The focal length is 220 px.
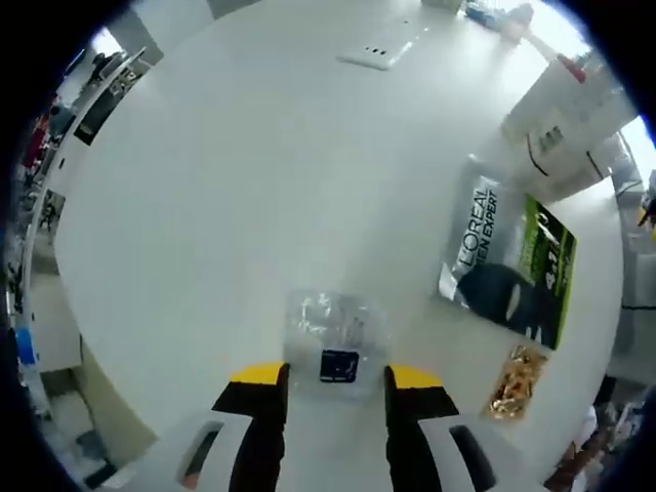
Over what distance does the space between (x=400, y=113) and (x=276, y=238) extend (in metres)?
0.139

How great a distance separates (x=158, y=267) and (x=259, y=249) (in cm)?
9.4

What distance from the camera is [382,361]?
0.120 meters

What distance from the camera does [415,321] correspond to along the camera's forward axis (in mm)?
122

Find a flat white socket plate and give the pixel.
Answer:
(378, 51)

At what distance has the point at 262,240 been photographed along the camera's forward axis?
12.9 cm

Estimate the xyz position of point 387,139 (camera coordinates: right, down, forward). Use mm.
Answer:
(37, -91, 136)

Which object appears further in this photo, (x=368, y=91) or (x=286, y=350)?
(x=368, y=91)

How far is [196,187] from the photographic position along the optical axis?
135 mm

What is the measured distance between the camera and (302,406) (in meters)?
0.118

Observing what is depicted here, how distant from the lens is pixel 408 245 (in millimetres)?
127

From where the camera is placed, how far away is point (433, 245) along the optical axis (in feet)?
0.417

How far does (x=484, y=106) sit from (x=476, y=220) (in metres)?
0.152

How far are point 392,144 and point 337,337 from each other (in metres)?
0.136

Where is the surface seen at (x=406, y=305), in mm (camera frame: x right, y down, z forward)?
(41, 24, 123)

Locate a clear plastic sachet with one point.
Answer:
[334,330]

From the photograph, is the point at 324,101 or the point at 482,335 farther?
the point at 324,101

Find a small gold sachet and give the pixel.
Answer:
(516, 380)

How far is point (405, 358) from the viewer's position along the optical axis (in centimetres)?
12.0

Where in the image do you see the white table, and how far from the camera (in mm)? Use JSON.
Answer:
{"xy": [226, 185], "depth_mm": 134}
